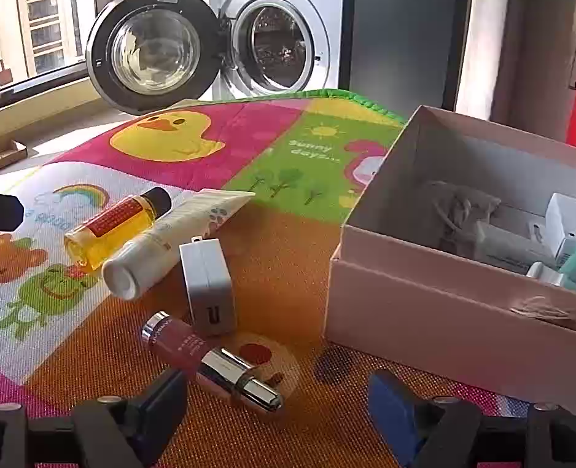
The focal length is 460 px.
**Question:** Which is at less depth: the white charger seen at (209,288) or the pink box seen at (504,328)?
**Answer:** the pink box

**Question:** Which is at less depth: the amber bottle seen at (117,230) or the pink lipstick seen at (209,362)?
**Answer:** the pink lipstick

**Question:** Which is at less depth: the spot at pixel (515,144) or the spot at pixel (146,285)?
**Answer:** the spot at pixel (146,285)

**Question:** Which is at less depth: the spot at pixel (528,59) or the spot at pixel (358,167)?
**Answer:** the spot at pixel (358,167)

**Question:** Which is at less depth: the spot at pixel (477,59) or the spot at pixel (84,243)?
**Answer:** the spot at pixel (84,243)

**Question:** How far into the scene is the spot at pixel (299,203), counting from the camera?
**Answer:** 34cm

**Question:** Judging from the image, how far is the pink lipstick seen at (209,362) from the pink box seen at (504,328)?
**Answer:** 13cm

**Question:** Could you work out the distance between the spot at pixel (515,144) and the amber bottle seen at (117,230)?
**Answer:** 29cm

